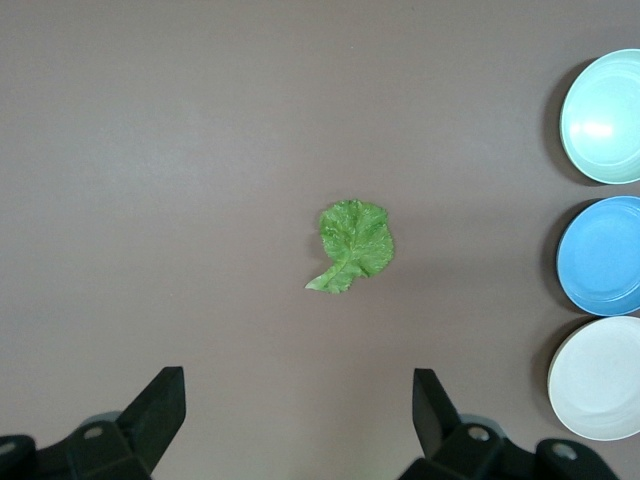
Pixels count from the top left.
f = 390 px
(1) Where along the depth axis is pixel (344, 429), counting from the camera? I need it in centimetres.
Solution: 67 centimetres, roughly.
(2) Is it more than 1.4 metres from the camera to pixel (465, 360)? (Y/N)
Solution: N
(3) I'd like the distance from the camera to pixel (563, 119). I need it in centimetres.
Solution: About 59 centimetres.
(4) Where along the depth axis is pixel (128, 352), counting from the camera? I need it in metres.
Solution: Depth: 0.63 metres.
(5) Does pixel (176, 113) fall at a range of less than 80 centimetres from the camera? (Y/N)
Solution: Y
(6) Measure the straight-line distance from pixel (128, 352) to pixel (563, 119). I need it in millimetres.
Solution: roughly 783 millimetres
